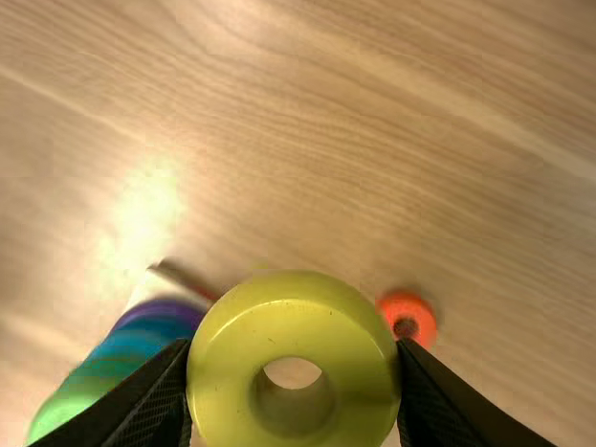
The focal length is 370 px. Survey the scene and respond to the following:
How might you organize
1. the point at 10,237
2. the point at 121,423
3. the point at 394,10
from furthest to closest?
the point at 10,237 → the point at 394,10 → the point at 121,423

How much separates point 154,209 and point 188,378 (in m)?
0.20

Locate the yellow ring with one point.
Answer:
(289, 323)

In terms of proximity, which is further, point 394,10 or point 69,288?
point 69,288

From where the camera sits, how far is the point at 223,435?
7.9 centimetres

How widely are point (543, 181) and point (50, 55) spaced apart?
34.5 centimetres

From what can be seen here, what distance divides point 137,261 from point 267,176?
0.363 feet

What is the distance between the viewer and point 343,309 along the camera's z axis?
7.6 cm

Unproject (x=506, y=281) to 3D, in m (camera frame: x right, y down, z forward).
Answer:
(0.144, 0.040, 0.257)

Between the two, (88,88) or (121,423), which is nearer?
(121,423)

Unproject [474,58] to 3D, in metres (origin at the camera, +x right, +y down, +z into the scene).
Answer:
(0.115, -0.107, 0.242)

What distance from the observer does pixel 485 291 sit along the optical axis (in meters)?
0.26

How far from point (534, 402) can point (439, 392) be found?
26.6 centimetres

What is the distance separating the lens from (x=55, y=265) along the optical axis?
0.862ft

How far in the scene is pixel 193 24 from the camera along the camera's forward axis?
0.24 metres

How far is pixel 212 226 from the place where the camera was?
258mm

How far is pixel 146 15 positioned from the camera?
24.4 centimetres

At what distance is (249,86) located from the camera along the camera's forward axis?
0.811 ft
